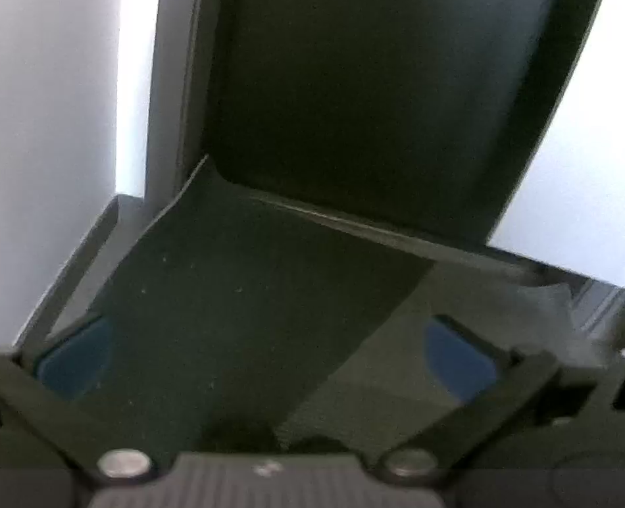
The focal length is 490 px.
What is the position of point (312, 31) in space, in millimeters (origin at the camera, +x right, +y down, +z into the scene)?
(4, -423, 864)

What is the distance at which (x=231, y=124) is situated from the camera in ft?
3.307

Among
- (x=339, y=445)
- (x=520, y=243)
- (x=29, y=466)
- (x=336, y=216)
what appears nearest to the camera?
(x=29, y=466)

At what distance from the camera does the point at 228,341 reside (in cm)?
79.0

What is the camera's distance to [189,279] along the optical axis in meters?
0.857

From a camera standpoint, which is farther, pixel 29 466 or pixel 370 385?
pixel 370 385

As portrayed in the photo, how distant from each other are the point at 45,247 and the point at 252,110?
0.517 m

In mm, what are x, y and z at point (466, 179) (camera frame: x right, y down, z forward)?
(333, -154, 1010)

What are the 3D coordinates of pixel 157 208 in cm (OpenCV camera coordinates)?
(-30.4, -8.6, 92.4)

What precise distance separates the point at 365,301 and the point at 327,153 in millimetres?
324

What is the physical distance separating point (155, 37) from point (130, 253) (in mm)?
393

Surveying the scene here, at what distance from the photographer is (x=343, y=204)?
109.0 cm

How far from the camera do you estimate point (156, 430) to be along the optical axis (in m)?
0.648

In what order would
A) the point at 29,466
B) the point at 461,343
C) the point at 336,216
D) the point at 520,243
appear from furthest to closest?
the point at 336,216
the point at 520,243
the point at 461,343
the point at 29,466

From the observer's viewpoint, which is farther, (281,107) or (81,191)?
(281,107)

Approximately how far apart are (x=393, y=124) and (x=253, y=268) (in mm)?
401

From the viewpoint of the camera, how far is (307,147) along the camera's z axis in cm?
101.8

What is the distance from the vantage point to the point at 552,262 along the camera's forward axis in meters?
0.902

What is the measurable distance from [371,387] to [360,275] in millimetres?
253

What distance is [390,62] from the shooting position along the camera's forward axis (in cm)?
88.1

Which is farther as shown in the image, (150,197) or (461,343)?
(150,197)

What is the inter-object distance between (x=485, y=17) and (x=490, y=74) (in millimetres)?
115

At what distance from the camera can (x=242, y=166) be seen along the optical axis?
106.9cm
